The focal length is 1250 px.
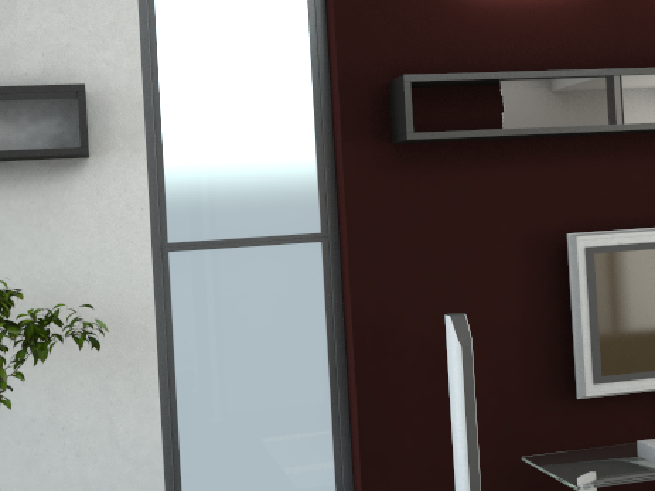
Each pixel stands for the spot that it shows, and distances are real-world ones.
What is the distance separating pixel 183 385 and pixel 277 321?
1.74ft

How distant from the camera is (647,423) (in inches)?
247

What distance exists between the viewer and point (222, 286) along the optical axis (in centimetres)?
613

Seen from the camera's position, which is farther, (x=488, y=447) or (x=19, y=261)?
(x=488, y=447)

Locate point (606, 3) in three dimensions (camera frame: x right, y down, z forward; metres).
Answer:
(1.41, -1.23, 6.21)

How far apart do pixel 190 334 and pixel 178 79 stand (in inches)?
47.7

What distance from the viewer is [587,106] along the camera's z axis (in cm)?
589

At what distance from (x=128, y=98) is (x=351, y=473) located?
210cm

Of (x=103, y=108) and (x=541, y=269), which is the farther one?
(x=541, y=269)

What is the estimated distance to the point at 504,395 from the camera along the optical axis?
6153 millimetres

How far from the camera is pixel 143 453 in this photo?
586cm

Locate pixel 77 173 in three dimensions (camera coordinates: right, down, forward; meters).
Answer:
(-1.11, -0.33, 5.79)

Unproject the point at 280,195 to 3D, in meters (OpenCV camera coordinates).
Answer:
(-0.22, -0.24, 6.16)

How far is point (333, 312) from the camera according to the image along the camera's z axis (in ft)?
20.4

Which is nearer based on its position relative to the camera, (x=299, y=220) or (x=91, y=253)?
(x=91, y=253)

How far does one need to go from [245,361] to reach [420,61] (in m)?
1.67

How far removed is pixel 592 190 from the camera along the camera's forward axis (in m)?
6.22

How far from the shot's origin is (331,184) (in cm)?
619

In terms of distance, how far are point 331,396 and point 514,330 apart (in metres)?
0.95

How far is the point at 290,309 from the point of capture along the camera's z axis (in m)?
6.18

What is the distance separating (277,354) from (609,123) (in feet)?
6.40
